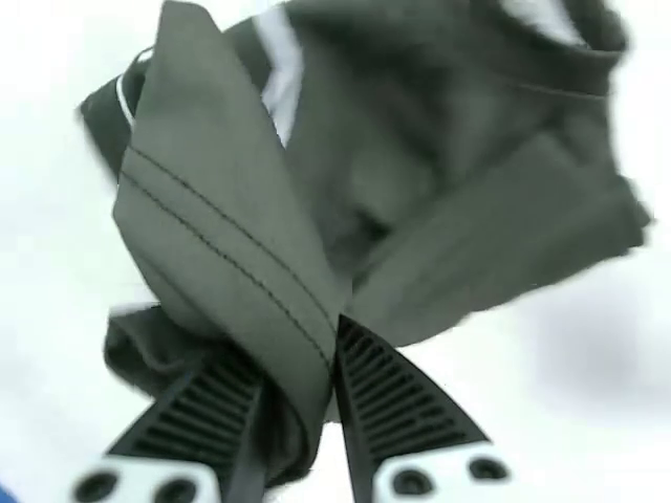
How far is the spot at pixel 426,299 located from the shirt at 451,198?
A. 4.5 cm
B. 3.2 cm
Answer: A. 4.5 cm
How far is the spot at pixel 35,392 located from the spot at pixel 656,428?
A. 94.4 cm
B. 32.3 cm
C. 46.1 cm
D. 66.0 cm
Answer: B. 32.3 cm
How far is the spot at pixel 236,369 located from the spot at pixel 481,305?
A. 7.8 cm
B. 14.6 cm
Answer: B. 14.6 cm
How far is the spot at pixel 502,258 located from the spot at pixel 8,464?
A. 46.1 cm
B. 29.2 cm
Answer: B. 29.2 cm
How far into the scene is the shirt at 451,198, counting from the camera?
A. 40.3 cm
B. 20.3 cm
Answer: B. 20.3 cm
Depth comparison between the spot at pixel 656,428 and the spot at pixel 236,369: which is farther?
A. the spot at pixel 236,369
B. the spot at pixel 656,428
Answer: B. the spot at pixel 656,428
